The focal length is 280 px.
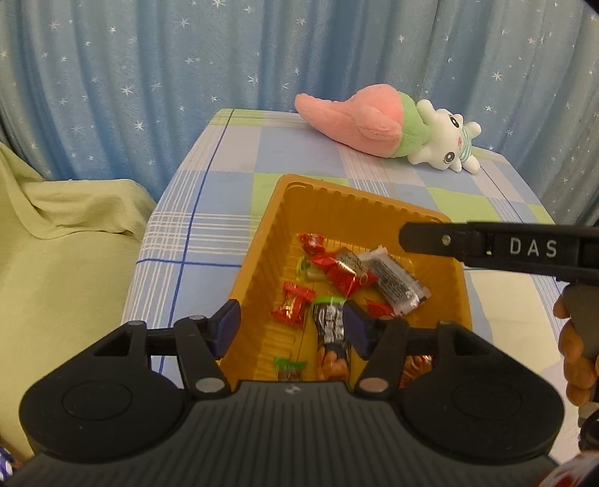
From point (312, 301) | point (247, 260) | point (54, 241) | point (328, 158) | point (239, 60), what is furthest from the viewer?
point (54, 241)

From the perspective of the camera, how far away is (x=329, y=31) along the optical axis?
52.4cm

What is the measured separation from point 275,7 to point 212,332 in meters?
0.652

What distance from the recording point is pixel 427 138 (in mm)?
449

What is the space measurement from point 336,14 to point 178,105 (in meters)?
0.462

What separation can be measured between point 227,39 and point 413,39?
1.374 feet

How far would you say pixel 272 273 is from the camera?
271 mm

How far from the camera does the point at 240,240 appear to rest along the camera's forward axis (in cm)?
33.3

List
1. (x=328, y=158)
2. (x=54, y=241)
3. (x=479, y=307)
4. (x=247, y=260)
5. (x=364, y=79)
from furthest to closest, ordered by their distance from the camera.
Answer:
(x=54, y=241) > (x=364, y=79) > (x=328, y=158) > (x=479, y=307) > (x=247, y=260)

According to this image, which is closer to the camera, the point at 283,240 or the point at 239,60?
the point at 283,240

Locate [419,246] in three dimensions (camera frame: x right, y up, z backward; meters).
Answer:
(0.070, -0.005, -0.143)

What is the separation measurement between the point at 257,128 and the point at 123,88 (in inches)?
15.97

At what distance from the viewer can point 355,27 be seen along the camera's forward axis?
0.540 metres

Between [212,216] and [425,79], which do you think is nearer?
[212,216]

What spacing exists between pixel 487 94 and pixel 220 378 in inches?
33.75

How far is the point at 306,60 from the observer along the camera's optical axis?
566mm

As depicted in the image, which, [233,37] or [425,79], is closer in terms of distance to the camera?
[233,37]

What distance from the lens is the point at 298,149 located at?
488 mm

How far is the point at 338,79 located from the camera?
63.0cm

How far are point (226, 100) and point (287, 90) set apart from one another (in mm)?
153

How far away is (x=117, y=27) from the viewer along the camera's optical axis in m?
0.422

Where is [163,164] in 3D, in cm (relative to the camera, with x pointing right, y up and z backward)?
(-38.8, 21.9, -76.0)

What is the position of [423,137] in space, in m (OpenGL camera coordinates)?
(0.235, 0.180, -0.441)
